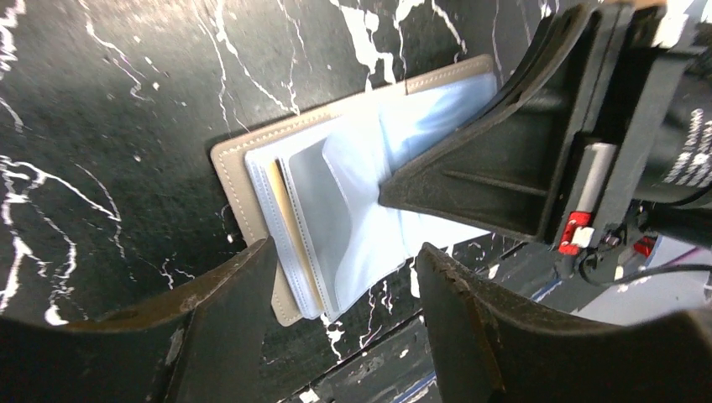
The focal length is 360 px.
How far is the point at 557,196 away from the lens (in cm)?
15.6

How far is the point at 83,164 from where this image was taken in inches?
5.34

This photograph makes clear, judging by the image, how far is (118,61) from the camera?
13.1cm

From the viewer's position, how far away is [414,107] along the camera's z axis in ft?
0.622

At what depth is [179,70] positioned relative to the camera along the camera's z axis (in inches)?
5.57

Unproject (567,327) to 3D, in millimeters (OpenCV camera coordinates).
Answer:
(38, 21, 62)

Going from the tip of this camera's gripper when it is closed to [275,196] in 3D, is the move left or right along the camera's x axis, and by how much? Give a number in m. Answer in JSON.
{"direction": "left", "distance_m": 0.031}

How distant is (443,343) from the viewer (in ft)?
0.354

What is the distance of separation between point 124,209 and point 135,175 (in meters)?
0.015

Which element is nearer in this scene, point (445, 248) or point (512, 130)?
point (512, 130)

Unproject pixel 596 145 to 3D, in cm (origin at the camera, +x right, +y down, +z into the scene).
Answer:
(9.7, -2.3, 14.1)

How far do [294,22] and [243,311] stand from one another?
0.121 meters

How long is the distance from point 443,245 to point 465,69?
11.1 cm

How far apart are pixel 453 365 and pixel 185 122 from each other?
0.133m

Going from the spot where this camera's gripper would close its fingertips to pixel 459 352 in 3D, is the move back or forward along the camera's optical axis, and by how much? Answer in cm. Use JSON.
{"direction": "back", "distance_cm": 5.6}

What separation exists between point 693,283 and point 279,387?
0.652 m

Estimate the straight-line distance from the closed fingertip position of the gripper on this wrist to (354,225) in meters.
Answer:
0.043

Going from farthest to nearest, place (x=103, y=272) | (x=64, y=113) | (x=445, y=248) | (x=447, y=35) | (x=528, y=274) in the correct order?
(x=528, y=274), (x=445, y=248), (x=447, y=35), (x=103, y=272), (x=64, y=113)

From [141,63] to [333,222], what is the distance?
0.347 feet

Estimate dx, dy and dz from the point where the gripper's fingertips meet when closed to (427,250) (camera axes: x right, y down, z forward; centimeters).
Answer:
(3.1, -0.1, -1.6)

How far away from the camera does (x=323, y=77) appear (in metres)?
0.170

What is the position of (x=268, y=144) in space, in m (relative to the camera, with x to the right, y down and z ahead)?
(-0.036, -0.027, 0.162)

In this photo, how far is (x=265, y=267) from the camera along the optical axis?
13.8 centimetres

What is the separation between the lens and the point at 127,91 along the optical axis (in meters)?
0.135

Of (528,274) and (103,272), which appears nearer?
(103,272)

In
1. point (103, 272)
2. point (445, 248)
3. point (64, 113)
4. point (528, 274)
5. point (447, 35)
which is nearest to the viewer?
point (64, 113)
